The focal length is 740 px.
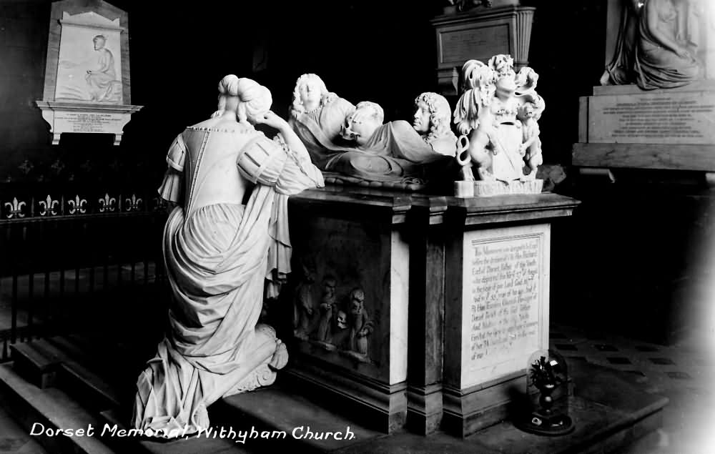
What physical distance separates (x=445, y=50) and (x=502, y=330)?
15.3ft

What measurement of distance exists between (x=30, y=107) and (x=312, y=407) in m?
6.64

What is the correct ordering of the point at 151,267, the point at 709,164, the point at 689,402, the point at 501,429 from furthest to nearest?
the point at 151,267
the point at 709,164
the point at 689,402
the point at 501,429

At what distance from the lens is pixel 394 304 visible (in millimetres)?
3629

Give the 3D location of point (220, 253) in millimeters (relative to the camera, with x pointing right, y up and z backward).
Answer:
(-703, -136, -3820)

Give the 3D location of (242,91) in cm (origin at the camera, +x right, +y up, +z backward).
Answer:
(-63, 74, -406)

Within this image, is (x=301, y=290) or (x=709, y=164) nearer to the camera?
(x=301, y=290)

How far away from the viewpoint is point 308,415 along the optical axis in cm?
373

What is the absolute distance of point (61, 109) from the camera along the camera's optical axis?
8.95 metres

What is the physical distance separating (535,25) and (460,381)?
4750 millimetres

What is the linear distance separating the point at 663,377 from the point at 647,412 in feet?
4.52

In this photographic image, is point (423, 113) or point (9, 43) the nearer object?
point (423, 113)

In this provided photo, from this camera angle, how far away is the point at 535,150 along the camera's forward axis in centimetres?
395

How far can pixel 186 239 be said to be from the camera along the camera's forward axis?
12.6 ft

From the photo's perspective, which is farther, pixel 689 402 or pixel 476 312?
pixel 689 402

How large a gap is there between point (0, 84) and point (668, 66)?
715 cm

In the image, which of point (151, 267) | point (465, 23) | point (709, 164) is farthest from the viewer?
point (151, 267)

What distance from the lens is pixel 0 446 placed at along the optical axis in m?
4.25

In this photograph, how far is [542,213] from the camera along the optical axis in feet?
12.5

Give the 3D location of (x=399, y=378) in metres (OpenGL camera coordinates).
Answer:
(0.21, -0.75, -3.67)

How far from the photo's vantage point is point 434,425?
11.7 feet

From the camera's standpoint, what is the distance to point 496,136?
3744 mm

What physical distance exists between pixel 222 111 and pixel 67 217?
6.91 ft
